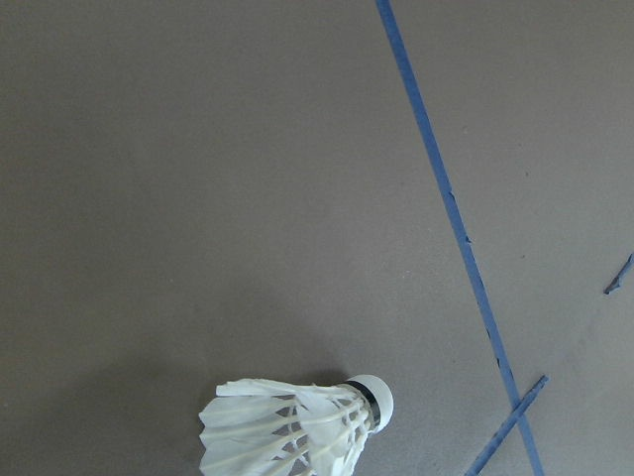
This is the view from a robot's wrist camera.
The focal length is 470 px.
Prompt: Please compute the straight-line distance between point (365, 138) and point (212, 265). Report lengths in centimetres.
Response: 10.8 cm

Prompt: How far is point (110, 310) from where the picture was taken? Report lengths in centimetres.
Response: 17.6 cm

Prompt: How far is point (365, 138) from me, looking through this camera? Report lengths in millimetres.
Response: 249 mm

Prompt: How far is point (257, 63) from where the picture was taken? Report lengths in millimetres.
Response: 210 mm

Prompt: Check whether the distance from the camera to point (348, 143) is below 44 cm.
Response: yes

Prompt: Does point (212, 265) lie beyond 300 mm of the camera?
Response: no

